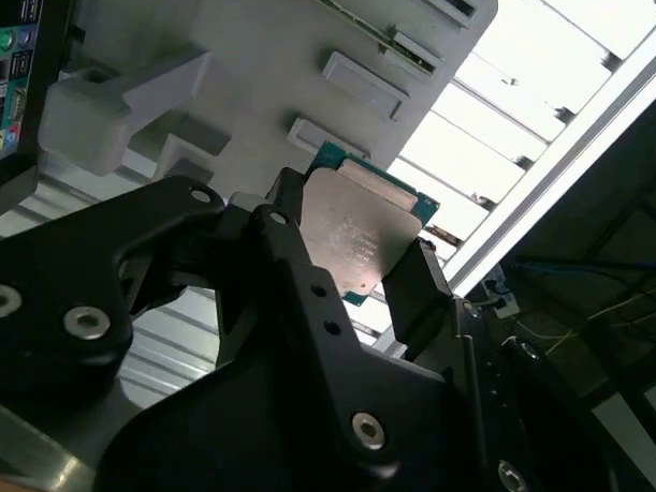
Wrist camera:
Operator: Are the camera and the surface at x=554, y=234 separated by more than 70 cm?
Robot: Yes
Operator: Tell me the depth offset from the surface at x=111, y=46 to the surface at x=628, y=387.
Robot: The surface at x=628, y=387 is farther by 94.7 cm.
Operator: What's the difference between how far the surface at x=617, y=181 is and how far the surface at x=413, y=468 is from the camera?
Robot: Around 105.4 cm, I think.
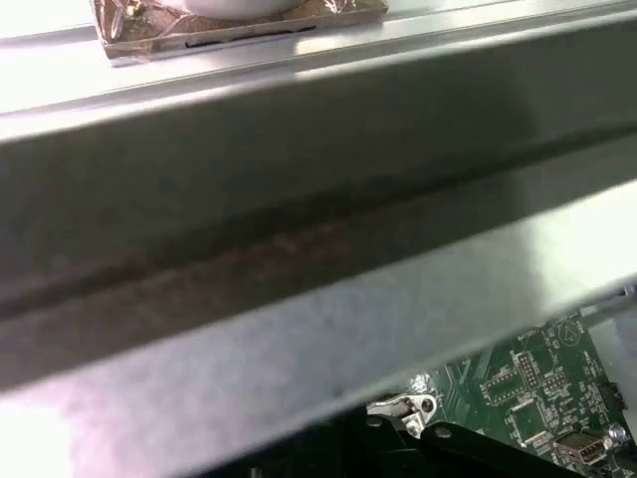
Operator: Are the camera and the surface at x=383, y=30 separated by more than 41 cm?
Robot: No
